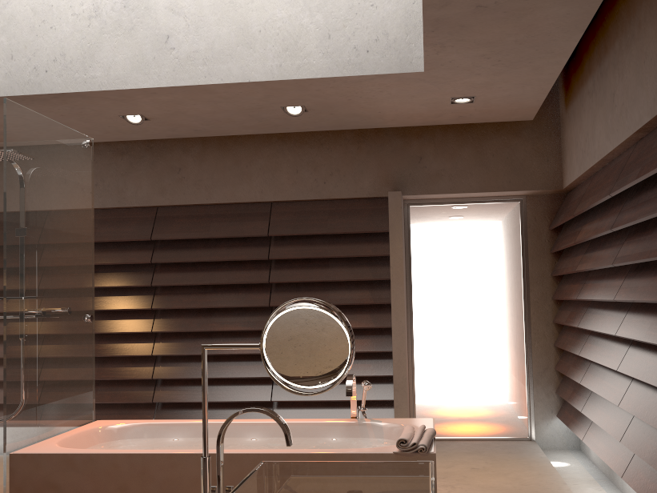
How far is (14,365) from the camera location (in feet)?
11.4

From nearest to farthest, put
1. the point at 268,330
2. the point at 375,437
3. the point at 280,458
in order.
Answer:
the point at 268,330, the point at 280,458, the point at 375,437

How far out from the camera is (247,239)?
5860 millimetres

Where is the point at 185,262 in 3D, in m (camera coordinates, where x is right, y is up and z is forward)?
(-1.19, -0.14, 5.93)

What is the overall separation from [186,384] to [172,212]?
56.4 inches

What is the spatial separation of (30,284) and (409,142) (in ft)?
10.4

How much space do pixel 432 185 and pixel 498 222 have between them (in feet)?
2.21

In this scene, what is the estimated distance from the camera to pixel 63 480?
3333 millimetres

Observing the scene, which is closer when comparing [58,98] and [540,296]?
[58,98]

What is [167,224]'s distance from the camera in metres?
5.94

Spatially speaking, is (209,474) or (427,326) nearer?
(209,474)

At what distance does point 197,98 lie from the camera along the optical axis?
4.63 meters

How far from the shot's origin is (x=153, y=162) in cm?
601

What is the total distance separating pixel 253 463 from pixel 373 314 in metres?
2.56

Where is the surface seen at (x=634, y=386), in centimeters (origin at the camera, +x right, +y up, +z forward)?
(160, -73, 364)

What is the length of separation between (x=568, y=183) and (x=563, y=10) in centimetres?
223

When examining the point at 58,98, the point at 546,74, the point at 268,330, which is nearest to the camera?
the point at 268,330

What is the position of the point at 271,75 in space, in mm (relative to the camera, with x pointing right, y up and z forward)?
(-338, 1020, 4273)

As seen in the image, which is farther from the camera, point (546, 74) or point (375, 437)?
point (546, 74)

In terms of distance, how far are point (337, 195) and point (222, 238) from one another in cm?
101

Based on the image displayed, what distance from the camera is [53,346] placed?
3.83 metres

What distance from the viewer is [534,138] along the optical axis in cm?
557

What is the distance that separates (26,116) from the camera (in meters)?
3.67
